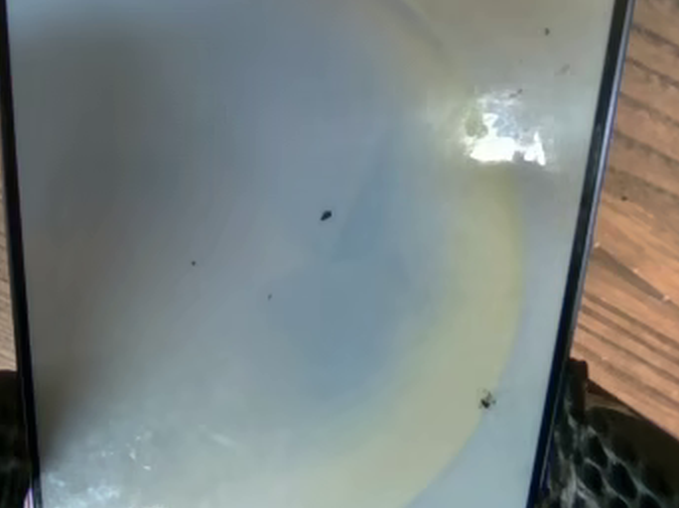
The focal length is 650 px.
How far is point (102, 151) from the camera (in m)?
0.081
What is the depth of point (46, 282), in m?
0.085
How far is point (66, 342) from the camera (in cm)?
8.7
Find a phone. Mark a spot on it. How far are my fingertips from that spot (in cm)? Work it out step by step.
Where the fingertips would meet: at (295, 409), depth ≈ 9.5 cm
Phone: at (310, 2), depth ≈ 7.7 cm
Ahead = object depth − fingertip depth = 7.7 − 9.5 = -1.8 cm
Right of the fingertips ≈ 0.2 cm
Down from the fingertips ≈ -5.5 cm
Total distance = √(ahead² + right² + down²) = √((-1.8)² + 0.2² + (-5.5)²) = 5.8 cm
